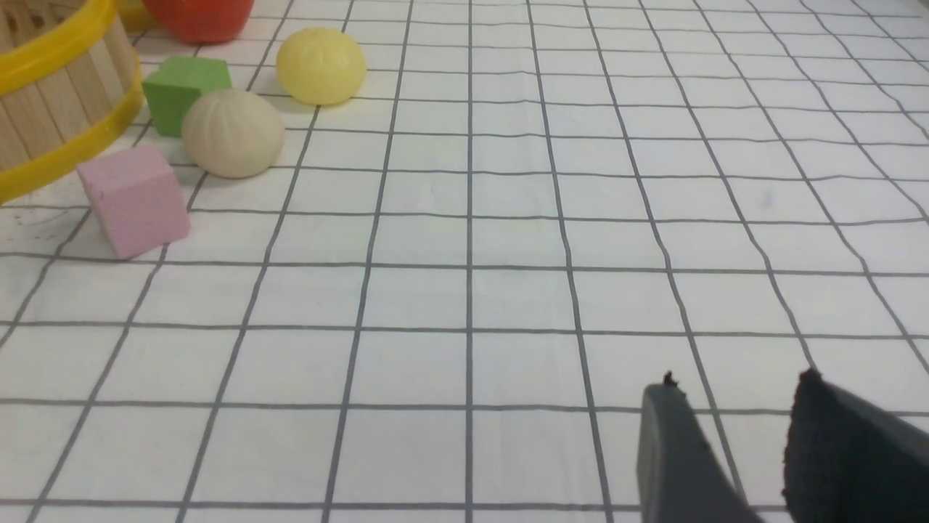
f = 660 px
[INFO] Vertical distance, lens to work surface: 217 mm
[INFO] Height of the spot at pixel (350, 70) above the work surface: 24 mm
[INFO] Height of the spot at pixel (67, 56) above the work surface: 55 mm
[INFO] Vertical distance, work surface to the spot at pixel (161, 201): 24 mm
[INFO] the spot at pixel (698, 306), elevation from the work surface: 0 mm
